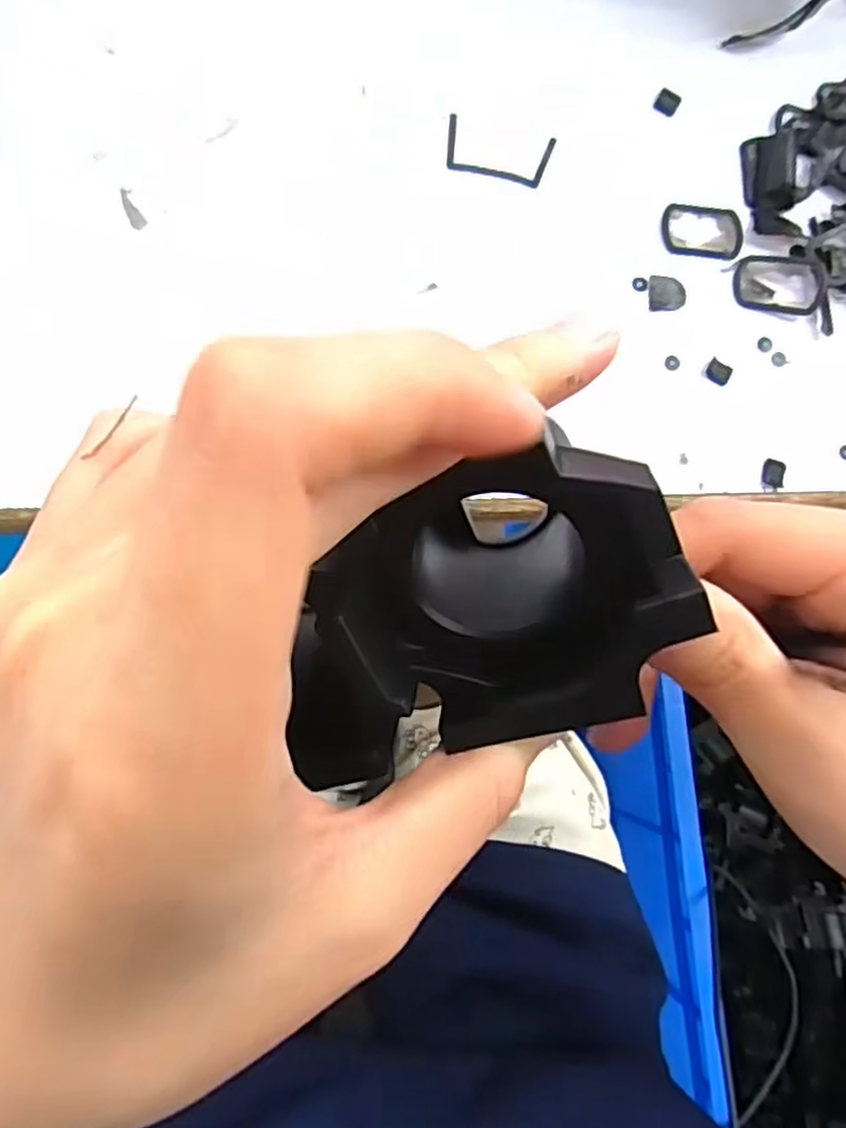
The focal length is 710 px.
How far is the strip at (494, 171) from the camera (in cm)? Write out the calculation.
Opposite edges: (445, 138), (549, 163)
Physical size ≈ 3.1 cm
Size in the image = √((549 − 445)² + (163 − 138)²) = 107 px
Distance from the camera = focal length × physical size / size in the image = 710 × 3.1 / 107 = 20.6 cm
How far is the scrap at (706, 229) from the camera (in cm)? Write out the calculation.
Opposite edges: (660, 227), (743, 237)
Physical size ≈ 2.5 cm
Size in the image = √((743 − 660)² + (237 − 227)²) = 84 px
Distance from the camera = focal length × physical size / size in the image = 710 × 2.5 / 84 = 21.1 cm
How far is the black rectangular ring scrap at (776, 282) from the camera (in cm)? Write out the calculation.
Opposite edges: (732, 281), (821, 288)
Physical size ≈ 2.6 cm
Size in the image = √((821 − 732)² + (288 − 281)²) = 89 px
Distance from the camera = focal length × physical size / size in the image = 710 × 2.6 / 89 = 20.7 cm
